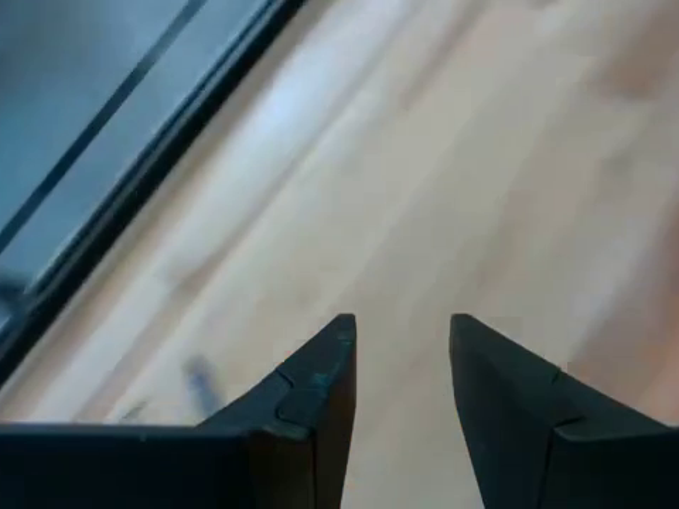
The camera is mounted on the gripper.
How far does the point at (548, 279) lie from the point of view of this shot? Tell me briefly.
Close to 0.26 m.

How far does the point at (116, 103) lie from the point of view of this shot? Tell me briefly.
Close to 1.83 m.

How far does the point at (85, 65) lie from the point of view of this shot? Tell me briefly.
Close to 1.92 m.

